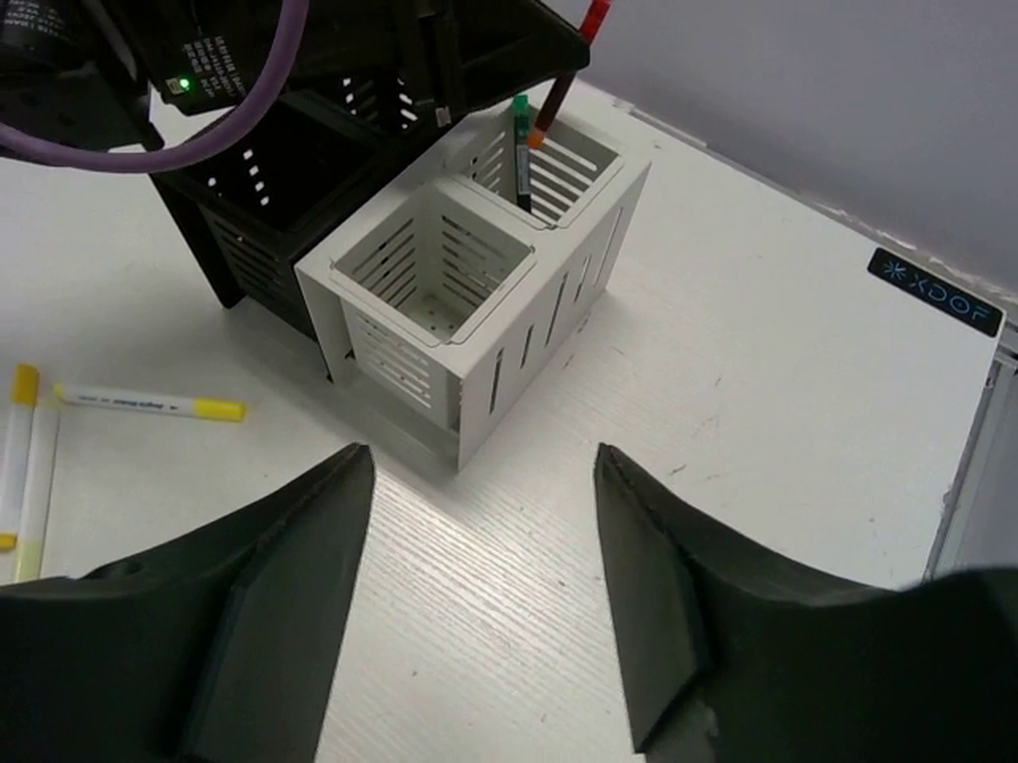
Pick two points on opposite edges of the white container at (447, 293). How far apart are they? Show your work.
Actual size: about 20.6 cm
Edge pixels: (369, 379), (579, 119)
Apparent size = sqrt((579 - 369)^2 + (379 - 119)^2) = 334 px
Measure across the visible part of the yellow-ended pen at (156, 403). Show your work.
Actual size: about 12.6 cm
Edge pixels: (57, 393), (245, 412)
Apparent size = sqrt((245 - 57)^2 + (412 - 393)^2) = 189 px
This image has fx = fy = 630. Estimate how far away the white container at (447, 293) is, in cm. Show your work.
Depth = focal length * actual size / apparent size = 630 * 20.6 / 334 = 38.9 cm
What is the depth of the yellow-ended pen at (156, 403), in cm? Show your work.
Depth = focal length * actual size / apparent size = 630 * 12.6 / 189 = 42.0 cm
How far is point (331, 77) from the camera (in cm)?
28.6
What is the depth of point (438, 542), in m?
0.381
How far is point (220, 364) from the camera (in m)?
0.427
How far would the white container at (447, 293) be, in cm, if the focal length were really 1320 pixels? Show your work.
Depth = focal length * actual size / apparent size = 1320 * 20.6 / 334 = 81.4 cm
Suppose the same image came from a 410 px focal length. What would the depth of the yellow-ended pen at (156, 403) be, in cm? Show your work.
Depth = focal length * actual size / apparent size = 410 * 12.6 / 189 = 27.3 cm
